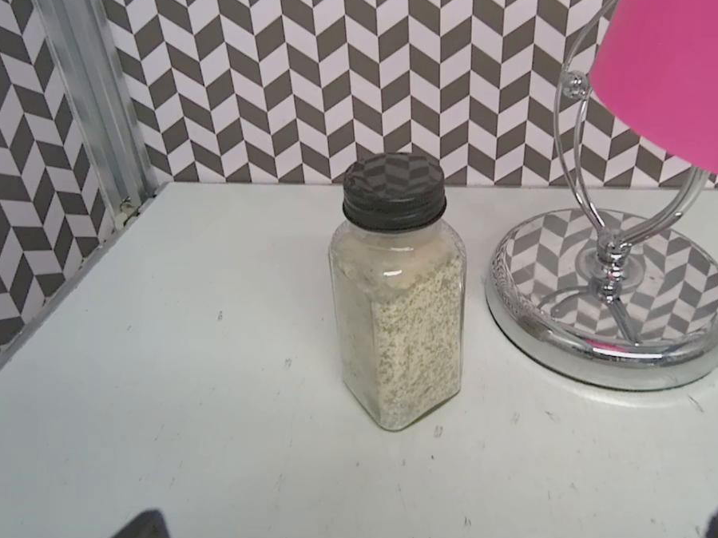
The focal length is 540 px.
pixel x=394, y=63 minus pixel x=654, y=301 depth - 13.4 cm
farther from camera (pixel x=247, y=243 vs pixel x=180, y=190) - Pixel x=180, y=190
camera range to the pink lamp at x=611, y=320 - 28.6 cm
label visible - No
